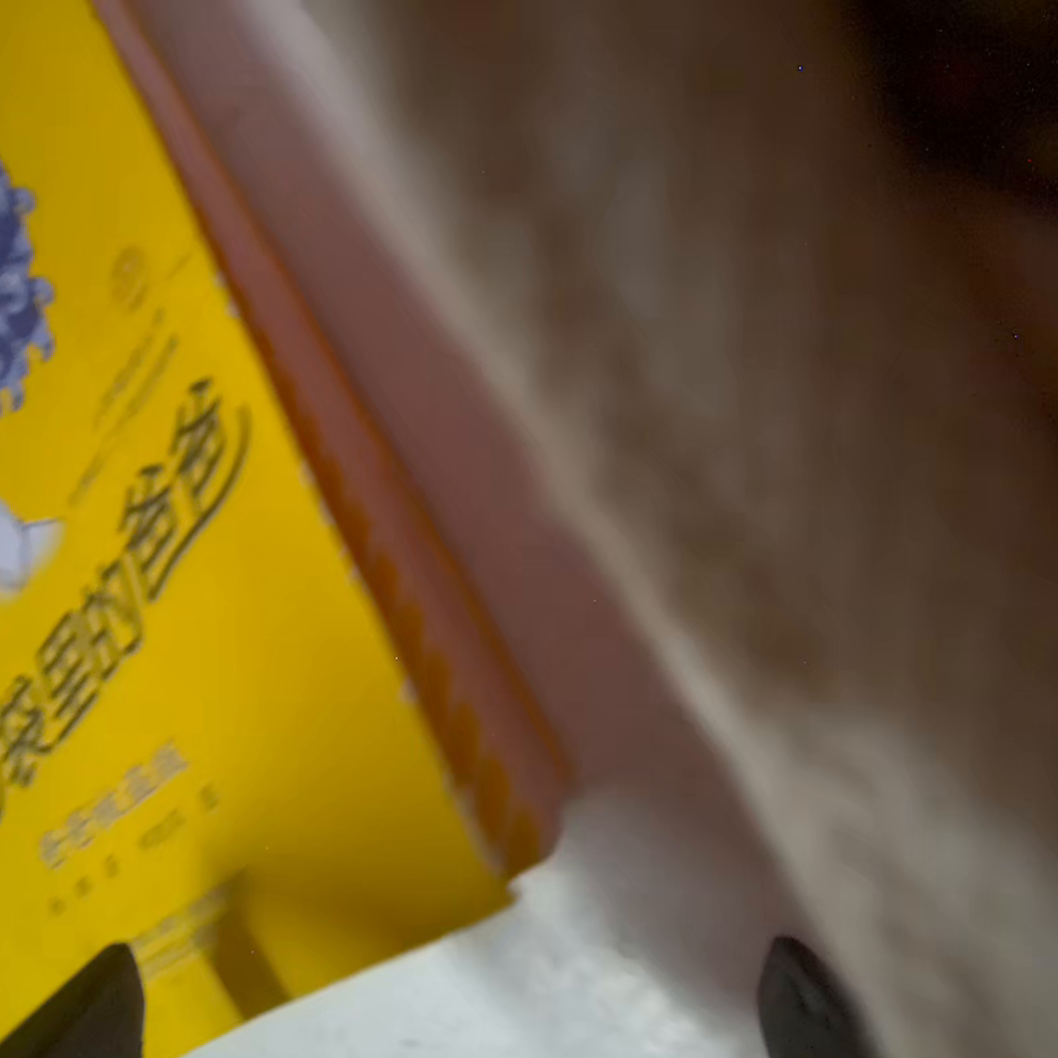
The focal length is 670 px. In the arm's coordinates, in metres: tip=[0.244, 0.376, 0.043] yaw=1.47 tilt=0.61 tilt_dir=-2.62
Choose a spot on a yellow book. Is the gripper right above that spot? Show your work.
Yellow book: at (127, 750)
Spot straight below the gripper: (521, 898)
Offset right in the picture ≈ -0.067 m
Offset up in the picture ≈ 0.025 m
Picture right, in the arm's axes = (cos(yaw), sin(yaw)) = (cos(1.47), sin(1.47)) = (0.101, 0.995)
Picture up, in the arm's axes = (-sin(yaw), cos(yaw)) = (-0.995, 0.101)
Move = offset right × picture right + offset up × picture up = -0.067 × (0.101, 0.995) + 0.025 × (-0.995, 0.101) = (-0.032, -0.064) m
Goal = tip + move = (0.244, 0.376) + (-0.032, -0.064) = (0.212, 0.312) m
Length of the move = √((-0.032)² + (-0.064)²) = 0.072 m
Lined up (within 0.02 m)? 0.072 ≥ 0.02, so no
